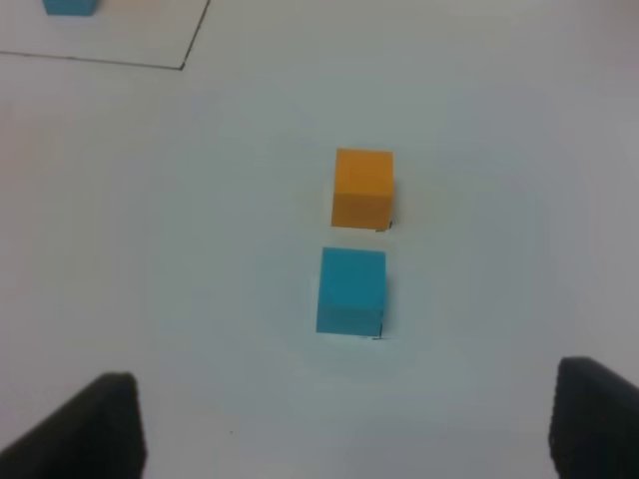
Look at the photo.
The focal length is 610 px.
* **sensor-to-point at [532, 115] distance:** 513 mm.
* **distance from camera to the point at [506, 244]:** 439 mm.
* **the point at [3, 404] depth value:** 361 mm.
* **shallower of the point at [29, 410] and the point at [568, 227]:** The point at [29, 410].
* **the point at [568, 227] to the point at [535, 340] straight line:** 100 mm.
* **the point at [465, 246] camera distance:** 437 mm.
